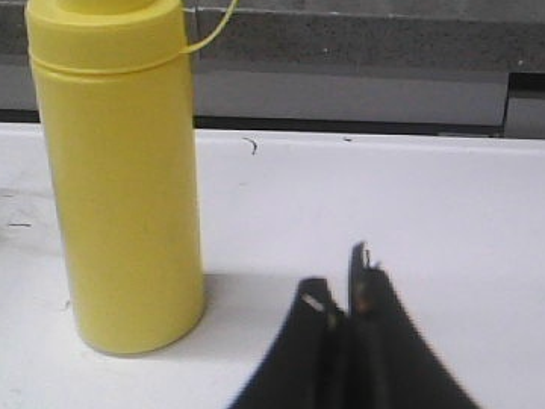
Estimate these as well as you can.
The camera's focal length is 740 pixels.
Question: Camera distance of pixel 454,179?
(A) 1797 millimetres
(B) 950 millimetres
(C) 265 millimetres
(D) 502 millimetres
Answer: (D) 502 millimetres

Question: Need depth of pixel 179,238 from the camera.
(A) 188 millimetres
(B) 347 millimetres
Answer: (B) 347 millimetres

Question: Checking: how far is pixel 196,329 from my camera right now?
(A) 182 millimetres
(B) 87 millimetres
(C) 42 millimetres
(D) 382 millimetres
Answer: (D) 382 millimetres

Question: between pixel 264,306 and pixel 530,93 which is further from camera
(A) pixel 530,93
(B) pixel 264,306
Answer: (A) pixel 530,93

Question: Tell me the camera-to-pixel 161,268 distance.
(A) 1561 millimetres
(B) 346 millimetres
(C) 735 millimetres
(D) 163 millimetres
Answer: (B) 346 millimetres

